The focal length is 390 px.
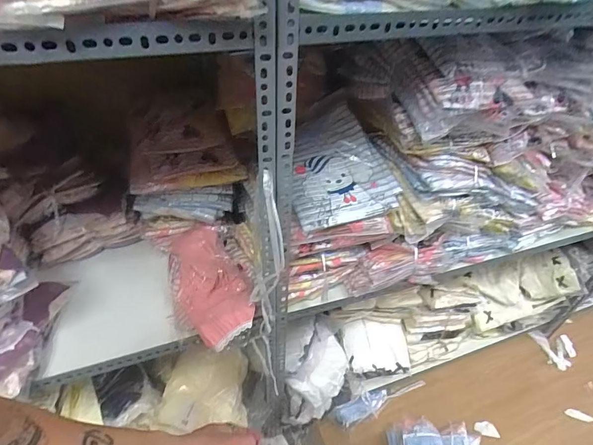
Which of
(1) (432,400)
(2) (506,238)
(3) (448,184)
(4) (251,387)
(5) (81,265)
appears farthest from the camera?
(1) (432,400)

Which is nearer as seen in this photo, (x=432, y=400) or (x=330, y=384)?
(x=330, y=384)

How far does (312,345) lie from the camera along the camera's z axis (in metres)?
1.21

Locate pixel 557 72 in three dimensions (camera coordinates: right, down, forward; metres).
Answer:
(0.604, -0.346, 0.891)

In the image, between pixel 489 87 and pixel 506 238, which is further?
pixel 506 238

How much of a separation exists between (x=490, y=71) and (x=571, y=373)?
1.56 m

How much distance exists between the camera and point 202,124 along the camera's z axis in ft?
3.19

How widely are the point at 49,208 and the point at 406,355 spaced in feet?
3.94

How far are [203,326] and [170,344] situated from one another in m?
0.09

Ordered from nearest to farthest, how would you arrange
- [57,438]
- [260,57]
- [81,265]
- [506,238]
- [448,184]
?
[57,438] → [260,57] → [448,184] → [81,265] → [506,238]

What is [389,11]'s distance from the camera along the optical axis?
56.1 cm

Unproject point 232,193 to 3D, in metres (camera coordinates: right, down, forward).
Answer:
(-0.165, -0.074, 0.997)

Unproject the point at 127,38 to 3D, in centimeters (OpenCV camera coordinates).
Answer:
(-18.7, -20.3, 42.6)

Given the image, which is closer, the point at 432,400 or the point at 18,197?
the point at 18,197

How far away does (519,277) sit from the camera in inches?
62.46

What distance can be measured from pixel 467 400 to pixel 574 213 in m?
0.86

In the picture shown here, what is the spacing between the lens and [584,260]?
1639 mm

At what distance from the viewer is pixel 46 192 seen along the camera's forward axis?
3.100 feet

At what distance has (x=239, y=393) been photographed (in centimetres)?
117.8

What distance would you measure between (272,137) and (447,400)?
4.723ft

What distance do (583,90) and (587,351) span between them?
1400 mm

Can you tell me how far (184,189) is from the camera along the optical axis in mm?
949

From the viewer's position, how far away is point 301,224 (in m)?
0.78
